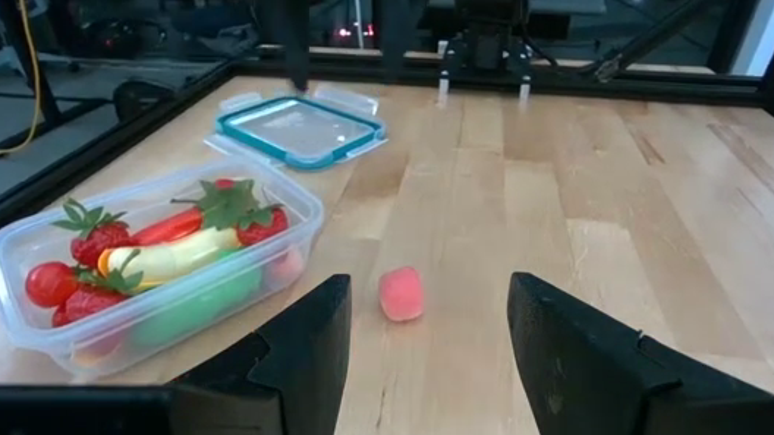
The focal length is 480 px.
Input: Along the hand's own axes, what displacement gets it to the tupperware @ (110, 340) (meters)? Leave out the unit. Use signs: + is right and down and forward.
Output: (-0.14, 0.08, 0.10)
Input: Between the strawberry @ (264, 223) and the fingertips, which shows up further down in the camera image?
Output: the fingertips
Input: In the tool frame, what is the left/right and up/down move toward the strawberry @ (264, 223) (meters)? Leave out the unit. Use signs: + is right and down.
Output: (-0.08, 0.05)
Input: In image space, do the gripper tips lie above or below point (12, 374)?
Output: above
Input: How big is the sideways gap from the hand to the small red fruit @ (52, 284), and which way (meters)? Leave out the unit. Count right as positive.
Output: -0.19
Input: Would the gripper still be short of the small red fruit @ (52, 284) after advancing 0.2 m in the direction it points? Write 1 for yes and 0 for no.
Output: 0
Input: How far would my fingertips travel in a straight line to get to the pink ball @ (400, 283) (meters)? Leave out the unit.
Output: 0.17
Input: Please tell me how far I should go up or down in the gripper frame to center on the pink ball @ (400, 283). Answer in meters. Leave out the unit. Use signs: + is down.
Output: 0.08
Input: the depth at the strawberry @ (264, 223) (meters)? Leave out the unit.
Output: 0.29
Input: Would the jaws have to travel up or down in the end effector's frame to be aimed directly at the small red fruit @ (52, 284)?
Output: down
